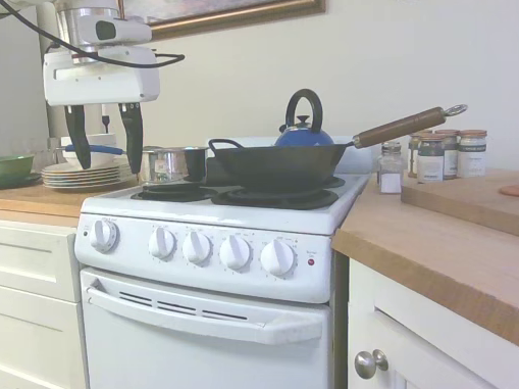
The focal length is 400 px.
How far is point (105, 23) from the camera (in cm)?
51.4
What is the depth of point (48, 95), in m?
0.618
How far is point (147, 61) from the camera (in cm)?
53.1
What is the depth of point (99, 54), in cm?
53.8
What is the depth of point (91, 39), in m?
0.526
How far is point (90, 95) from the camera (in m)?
0.574
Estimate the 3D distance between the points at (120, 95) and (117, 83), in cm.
1.7
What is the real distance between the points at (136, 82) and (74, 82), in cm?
11.4
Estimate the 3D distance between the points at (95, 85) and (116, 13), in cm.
10.1
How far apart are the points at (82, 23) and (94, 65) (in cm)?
5.9
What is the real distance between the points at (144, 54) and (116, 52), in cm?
3.5
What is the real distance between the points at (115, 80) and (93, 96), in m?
0.049
